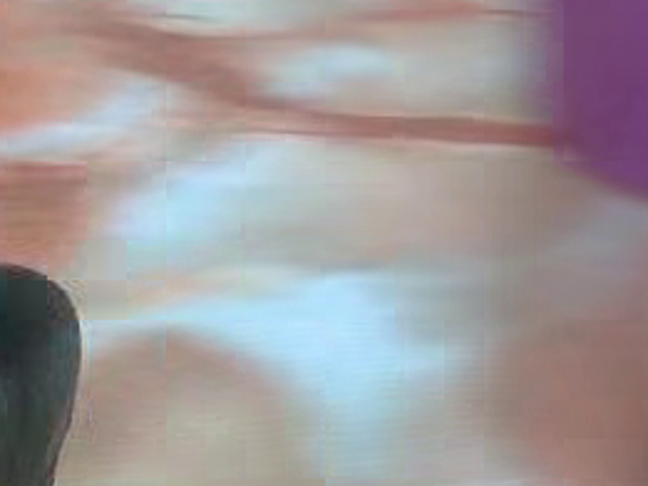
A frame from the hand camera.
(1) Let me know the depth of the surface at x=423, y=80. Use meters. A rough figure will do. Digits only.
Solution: 0.19
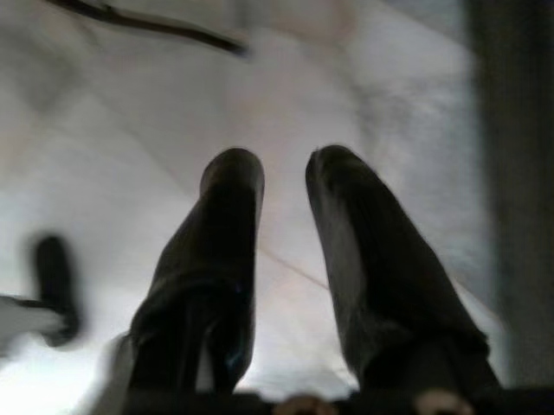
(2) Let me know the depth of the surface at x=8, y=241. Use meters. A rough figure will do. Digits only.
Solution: 0.58
